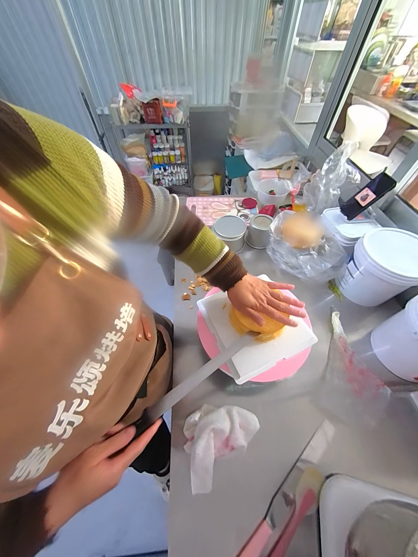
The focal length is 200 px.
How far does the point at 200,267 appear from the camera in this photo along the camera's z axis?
1.547 ft

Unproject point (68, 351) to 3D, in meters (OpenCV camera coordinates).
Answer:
(-0.162, 0.084, 0.227)

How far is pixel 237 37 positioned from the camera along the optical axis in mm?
1616

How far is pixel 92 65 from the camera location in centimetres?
179.4

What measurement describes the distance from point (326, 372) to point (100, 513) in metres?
1.15

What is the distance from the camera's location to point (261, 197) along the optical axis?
94.2 centimetres

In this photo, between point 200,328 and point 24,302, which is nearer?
point 24,302

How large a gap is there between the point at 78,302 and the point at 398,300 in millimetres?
878

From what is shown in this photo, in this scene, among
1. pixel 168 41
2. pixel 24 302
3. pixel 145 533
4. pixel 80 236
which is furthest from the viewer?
pixel 168 41

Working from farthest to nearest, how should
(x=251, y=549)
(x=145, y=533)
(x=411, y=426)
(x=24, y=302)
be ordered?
(x=145, y=533), (x=411, y=426), (x=251, y=549), (x=24, y=302)

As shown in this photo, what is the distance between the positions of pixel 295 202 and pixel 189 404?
0.92 m

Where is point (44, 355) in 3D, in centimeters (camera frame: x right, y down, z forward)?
(-17.5, 8.2, 21.1)

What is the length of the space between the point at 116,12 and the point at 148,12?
322 millimetres

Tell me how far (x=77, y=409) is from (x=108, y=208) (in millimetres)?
245

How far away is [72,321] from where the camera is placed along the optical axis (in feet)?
0.76

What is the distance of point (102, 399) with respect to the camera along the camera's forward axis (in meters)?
0.24

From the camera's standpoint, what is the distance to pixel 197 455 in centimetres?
43.3

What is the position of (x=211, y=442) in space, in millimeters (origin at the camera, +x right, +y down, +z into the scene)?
(5, 371, 446)

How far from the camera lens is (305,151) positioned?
44.89 inches

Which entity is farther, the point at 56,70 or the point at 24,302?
the point at 56,70

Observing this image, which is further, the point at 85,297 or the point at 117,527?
the point at 117,527

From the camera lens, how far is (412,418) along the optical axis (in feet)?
1.79

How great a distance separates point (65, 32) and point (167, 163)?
0.97m
